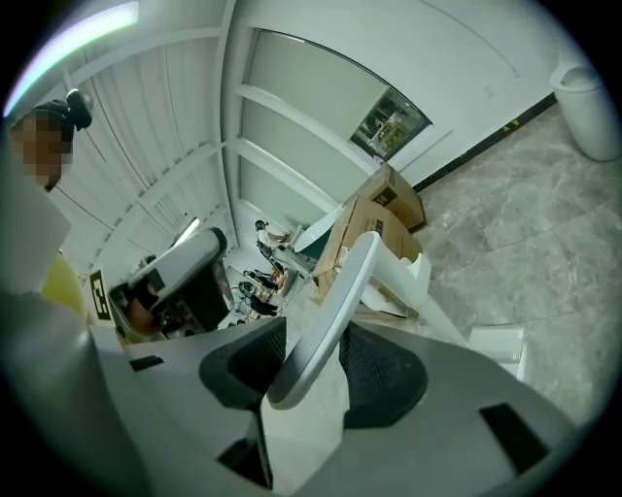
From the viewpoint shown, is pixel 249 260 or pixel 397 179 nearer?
pixel 397 179

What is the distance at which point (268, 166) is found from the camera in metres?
2.080

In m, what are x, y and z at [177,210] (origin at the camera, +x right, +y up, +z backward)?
(-2.419, 0.684, -2.066)

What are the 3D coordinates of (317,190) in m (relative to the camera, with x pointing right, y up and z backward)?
(0.085, 0.876, -2.159)

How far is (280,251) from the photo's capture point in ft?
9.315

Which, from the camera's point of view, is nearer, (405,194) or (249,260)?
(405,194)

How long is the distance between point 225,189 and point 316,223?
218.9 centimetres

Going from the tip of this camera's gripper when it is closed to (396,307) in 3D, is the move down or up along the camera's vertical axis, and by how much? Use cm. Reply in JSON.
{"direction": "down", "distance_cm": 25.0}

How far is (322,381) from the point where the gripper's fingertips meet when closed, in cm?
149.5

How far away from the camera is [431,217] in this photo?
3.426 feet

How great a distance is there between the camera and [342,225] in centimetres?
79.9

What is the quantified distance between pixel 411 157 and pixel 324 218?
59.10 inches

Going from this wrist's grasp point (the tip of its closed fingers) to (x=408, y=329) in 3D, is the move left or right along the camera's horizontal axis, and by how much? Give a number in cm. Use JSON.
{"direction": "right", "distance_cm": 59.1}

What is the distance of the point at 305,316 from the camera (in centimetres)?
217.7

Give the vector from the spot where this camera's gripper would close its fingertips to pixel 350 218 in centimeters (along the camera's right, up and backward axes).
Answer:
(21.1, 20.8, -65.0)

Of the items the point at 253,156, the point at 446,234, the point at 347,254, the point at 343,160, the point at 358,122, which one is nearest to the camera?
the point at 347,254

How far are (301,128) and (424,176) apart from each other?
148.2cm

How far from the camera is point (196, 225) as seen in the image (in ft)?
7.871

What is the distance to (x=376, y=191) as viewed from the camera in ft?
3.352

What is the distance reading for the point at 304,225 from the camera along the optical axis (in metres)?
3.139

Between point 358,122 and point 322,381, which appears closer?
point 322,381

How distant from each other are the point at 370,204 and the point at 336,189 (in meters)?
1.292

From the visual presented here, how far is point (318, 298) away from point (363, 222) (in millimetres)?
654

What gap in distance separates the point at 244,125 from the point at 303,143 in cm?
106.2

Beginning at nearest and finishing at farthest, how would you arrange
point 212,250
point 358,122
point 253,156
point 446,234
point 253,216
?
1. point 212,250
2. point 446,234
3. point 358,122
4. point 253,156
5. point 253,216

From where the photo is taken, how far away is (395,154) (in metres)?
1.396

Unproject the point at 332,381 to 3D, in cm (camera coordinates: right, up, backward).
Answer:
(17.6, -111.5, -96.7)
